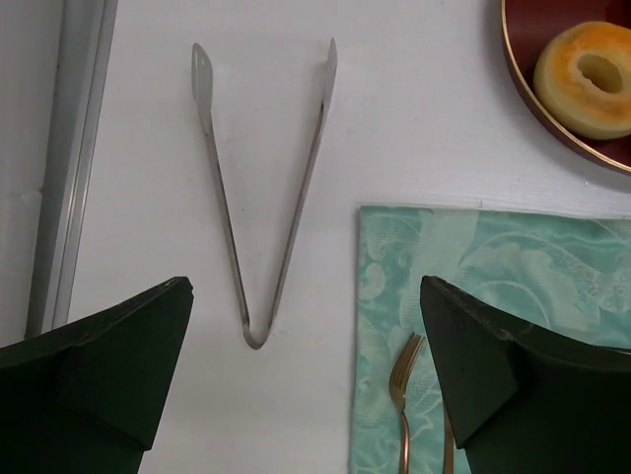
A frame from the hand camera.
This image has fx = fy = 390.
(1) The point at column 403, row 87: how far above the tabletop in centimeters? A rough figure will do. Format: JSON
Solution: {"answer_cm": 0}
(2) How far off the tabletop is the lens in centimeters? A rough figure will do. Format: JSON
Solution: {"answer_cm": 34}
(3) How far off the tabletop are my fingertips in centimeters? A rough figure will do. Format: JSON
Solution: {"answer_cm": 19}
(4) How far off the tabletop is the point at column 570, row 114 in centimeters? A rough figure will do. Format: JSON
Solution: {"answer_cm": 3}
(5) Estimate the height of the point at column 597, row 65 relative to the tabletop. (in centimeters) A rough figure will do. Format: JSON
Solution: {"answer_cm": 3}
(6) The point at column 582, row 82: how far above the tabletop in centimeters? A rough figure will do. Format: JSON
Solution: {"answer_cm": 4}
